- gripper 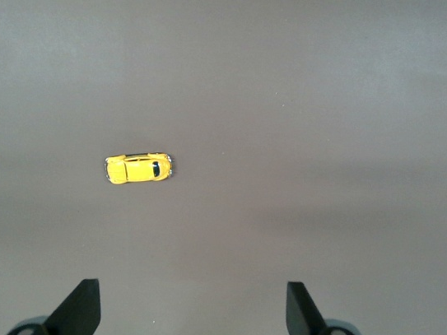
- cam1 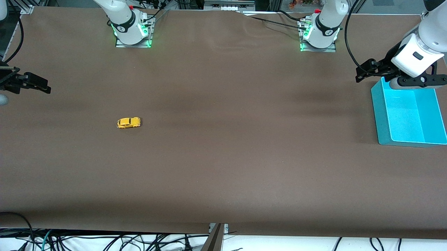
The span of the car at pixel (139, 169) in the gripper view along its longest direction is 4.3 inches.
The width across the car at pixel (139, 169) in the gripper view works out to 1.7 inches.
